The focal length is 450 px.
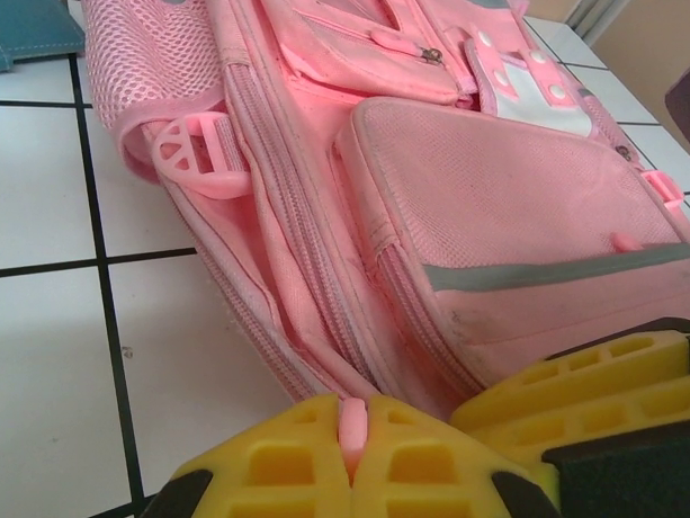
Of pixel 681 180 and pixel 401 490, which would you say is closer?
pixel 401 490

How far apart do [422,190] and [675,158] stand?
460mm

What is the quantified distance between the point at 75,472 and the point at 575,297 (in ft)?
0.645

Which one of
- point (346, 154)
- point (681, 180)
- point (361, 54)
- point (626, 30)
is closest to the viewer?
point (346, 154)

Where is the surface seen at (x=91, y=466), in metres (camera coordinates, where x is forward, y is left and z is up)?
(0.152, 0.087, -0.072)

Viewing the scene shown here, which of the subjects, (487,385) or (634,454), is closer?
(634,454)

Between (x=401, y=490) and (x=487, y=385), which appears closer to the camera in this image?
(x=401, y=490)

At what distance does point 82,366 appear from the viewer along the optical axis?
0.168 meters

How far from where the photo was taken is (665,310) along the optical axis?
201 millimetres

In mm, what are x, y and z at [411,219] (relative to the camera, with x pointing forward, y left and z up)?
(158, -24, 14)

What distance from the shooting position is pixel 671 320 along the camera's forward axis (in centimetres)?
11.9

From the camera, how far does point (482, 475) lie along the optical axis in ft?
0.207

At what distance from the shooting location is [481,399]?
121 mm

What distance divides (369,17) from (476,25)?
9.8 cm

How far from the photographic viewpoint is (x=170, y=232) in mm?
213

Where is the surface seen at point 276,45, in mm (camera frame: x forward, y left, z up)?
(175, 27, 84)

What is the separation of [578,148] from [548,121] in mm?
30

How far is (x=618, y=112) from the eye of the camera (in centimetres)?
49.3

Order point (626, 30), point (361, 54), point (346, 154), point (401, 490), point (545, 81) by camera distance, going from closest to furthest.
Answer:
1. point (401, 490)
2. point (346, 154)
3. point (361, 54)
4. point (545, 81)
5. point (626, 30)

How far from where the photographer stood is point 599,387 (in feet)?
0.353

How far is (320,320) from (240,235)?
0.120 feet

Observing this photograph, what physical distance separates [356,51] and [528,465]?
0.174 meters

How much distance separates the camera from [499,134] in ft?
0.733
